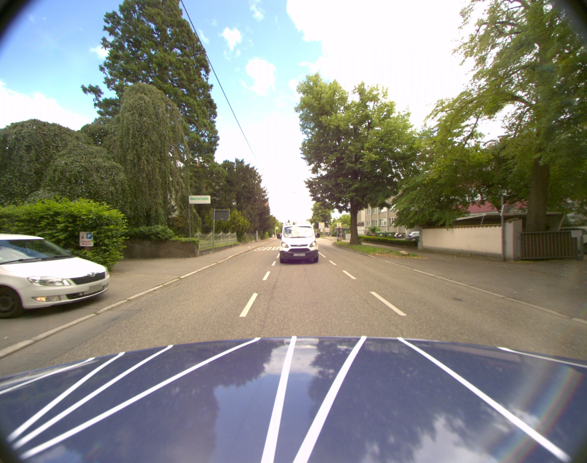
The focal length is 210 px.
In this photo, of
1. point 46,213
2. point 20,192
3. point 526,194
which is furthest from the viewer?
point 526,194

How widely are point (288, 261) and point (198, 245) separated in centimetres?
642

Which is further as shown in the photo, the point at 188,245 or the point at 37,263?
the point at 188,245

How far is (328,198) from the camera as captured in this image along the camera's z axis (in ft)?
65.8

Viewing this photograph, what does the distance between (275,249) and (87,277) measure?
15.4m

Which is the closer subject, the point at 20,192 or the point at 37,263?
the point at 37,263

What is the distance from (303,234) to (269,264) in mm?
2740

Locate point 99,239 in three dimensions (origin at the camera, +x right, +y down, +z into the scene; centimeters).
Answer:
(-681, 19, 721)

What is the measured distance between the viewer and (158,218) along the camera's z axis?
41.6 ft

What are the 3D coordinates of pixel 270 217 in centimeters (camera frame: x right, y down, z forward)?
(-441, -289, 3704)

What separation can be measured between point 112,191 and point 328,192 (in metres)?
15.8

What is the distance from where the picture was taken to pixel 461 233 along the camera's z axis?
479 inches

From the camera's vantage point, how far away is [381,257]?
12.9 meters

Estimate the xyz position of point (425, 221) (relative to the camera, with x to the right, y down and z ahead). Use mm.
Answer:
(9106, -839, 14339)

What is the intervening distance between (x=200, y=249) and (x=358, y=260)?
1010 cm

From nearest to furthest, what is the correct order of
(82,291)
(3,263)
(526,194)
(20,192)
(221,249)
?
(82,291) → (3,263) → (20,192) → (526,194) → (221,249)

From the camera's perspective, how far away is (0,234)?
6.93 m

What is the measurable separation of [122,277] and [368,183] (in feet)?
59.1

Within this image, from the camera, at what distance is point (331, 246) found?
78.5 ft

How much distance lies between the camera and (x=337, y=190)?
65.0ft

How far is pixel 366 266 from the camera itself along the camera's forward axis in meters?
10.1

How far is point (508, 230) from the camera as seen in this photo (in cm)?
944

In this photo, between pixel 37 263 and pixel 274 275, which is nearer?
pixel 37 263
